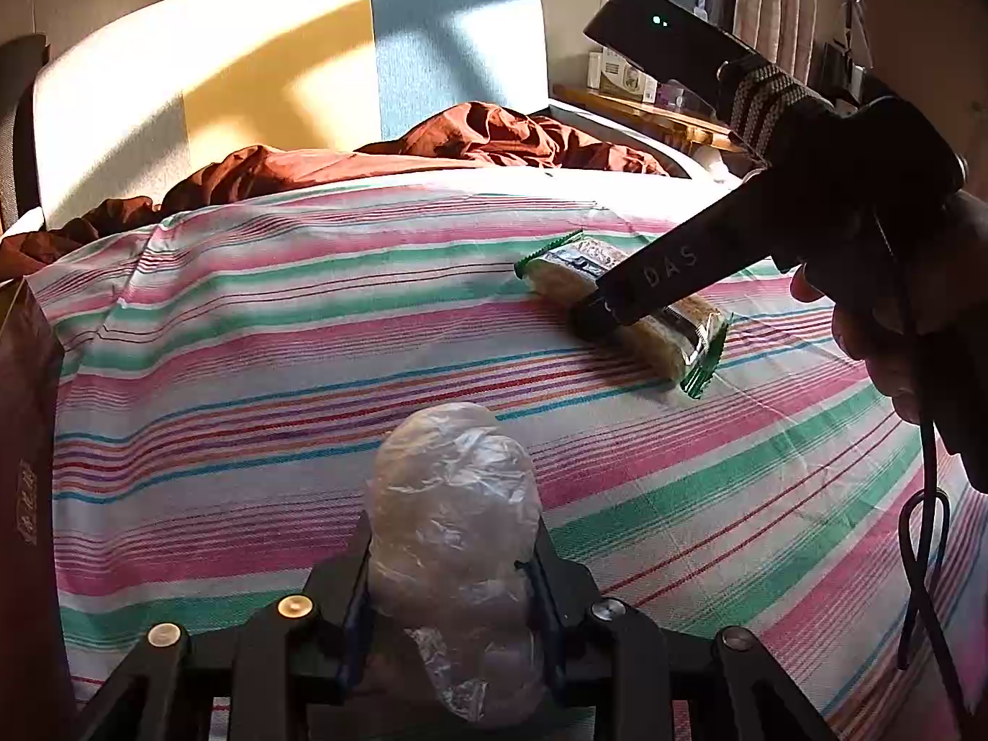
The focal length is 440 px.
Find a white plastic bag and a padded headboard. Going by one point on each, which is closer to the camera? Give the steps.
White plastic bag: pixel (452, 495), depth ≈ 9.6 cm
Padded headboard: pixel (304, 56), depth ≈ 59.9 cm
Compare the depths: 9.6 < 59.9
Closer to the camera: white plastic bag
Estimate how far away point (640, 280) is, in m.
0.123
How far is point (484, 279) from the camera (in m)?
0.226
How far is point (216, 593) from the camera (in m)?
0.106
